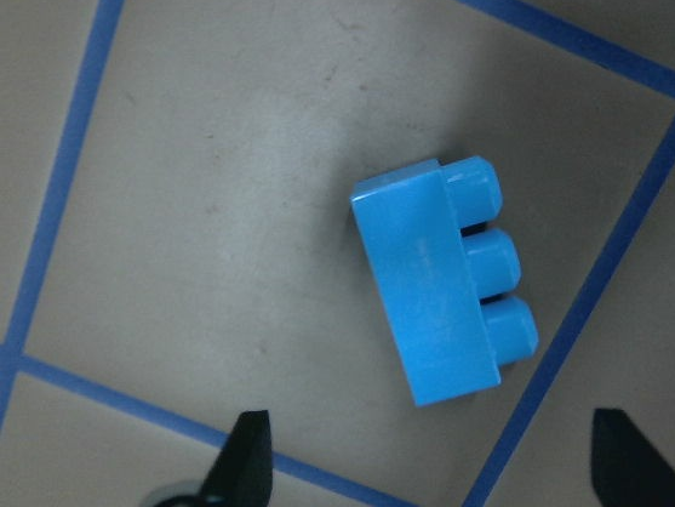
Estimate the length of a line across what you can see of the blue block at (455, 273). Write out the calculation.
True size: about 5.7 cm
Endpoints: (382, 297), (515, 255)
Apparent size = sqrt((515 - 382)^2 + (297 - 255)^2) = 139 px
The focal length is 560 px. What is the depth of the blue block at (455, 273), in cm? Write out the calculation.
Distance = focal length * true size / apparent size = 560 * 5.7 / 139 = 23.0 cm
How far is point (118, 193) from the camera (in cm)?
25.0
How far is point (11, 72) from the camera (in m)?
0.237
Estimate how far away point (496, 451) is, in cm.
27.9
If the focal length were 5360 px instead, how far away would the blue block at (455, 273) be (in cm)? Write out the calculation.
Distance = focal length * true size / apparent size = 5360 * 5.7 / 139 = 219.8 cm
